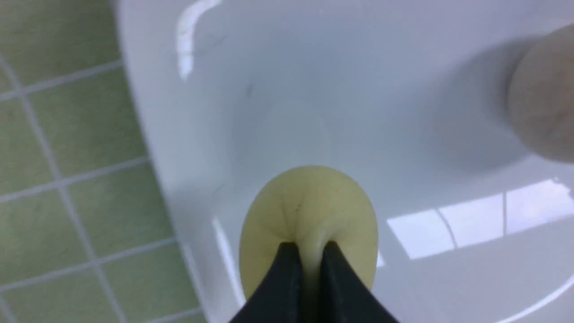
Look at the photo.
Let me know the depth of the surface at (136, 129). Give it in cm. Roughly is fine.

17 cm

What's the depth to the surface at (19, 114) (cm)? Roughly is fine.

16 cm

What's the range from the camera to the surface at (396, 261) (cm)? Roughly is fine.

20 cm

What depth would a depth sensor at the camera report for the surface at (273, 24) (cm)? Roughly is fine.

16 cm

